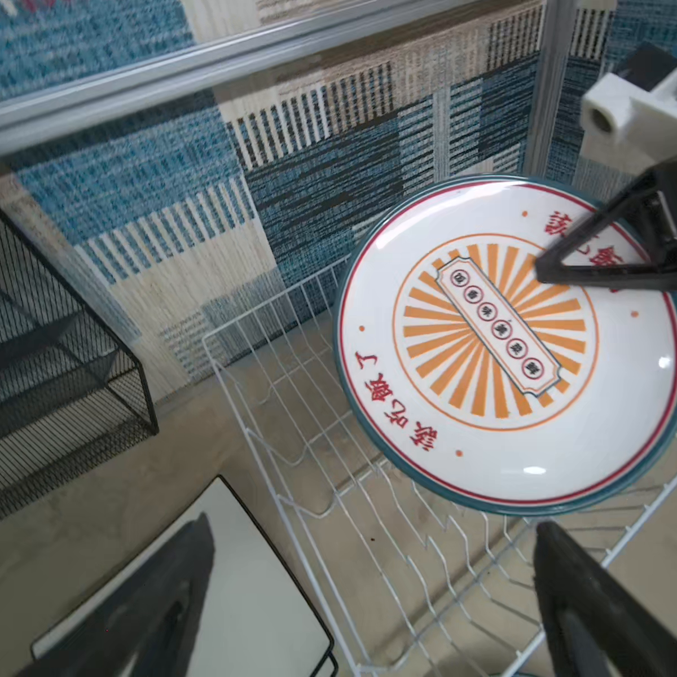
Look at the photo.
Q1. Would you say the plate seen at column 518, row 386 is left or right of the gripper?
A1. Hmm, right.

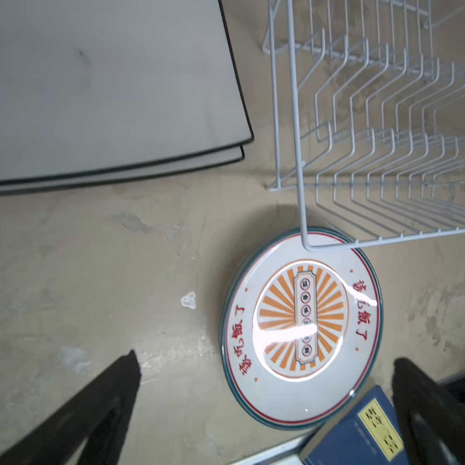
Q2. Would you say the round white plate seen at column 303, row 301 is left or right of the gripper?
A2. Hmm, right.

